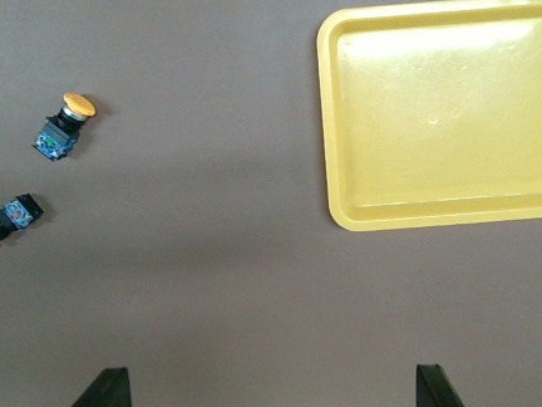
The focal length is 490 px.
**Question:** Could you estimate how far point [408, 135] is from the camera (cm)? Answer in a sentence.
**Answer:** From where the picture was taken, point [408, 135] is about 59.6 cm away.

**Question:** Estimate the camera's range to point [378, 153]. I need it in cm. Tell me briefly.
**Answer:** Point [378, 153] is at a depth of 60.5 cm.

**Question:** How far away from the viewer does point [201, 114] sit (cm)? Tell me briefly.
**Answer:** The camera is separated from point [201, 114] by 61.0 cm.

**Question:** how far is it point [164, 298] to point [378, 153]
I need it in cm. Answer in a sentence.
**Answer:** A string stretched from point [164, 298] to point [378, 153] would measure 34.5 cm.

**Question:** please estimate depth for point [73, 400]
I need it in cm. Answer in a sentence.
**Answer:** As far as I can tell, point [73, 400] is 72.4 cm from the camera.

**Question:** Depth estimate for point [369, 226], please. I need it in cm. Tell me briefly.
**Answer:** The scene depth at point [369, 226] is 60.0 cm.

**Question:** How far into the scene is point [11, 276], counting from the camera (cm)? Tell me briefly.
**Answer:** Point [11, 276] appears at a camera distance of 68.4 cm.

